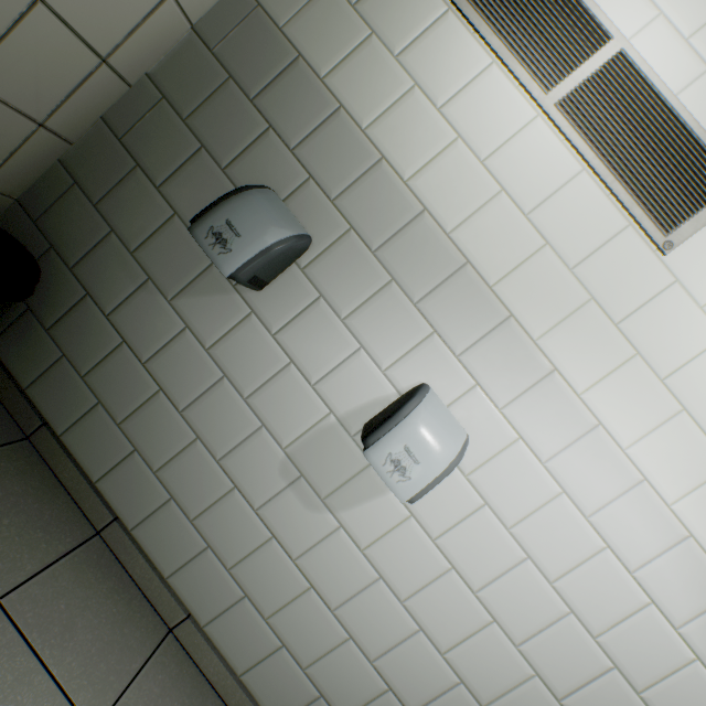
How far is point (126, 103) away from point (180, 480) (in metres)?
1.53

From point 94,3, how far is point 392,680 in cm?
260

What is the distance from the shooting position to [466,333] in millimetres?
1305

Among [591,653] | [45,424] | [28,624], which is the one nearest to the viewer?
[28,624]

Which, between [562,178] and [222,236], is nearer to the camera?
[222,236]

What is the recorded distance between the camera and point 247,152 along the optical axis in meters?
1.36

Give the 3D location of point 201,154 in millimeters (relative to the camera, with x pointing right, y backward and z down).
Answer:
(-594, -1383, -776)

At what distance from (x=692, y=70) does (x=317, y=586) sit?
7.52ft

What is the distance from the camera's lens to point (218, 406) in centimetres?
142

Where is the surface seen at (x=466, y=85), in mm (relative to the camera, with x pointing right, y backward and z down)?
(406, -1269, -961)

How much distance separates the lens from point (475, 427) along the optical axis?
1.31 meters

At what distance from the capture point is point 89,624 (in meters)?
1.25

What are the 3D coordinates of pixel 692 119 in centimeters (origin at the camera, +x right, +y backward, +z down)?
(114, -118, -78)

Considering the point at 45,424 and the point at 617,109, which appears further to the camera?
the point at 45,424

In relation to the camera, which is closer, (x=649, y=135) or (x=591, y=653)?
(x=649, y=135)

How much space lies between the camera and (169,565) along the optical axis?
1.47m

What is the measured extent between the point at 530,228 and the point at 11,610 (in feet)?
6.97

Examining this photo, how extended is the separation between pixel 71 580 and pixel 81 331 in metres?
0.94

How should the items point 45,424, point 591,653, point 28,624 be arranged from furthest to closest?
point 45,424 > point 591,653 > point 28,624

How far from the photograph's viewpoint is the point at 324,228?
4.41ft

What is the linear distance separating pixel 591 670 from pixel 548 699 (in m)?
0.20

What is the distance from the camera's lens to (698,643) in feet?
4.14

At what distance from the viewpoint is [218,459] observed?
1427mm
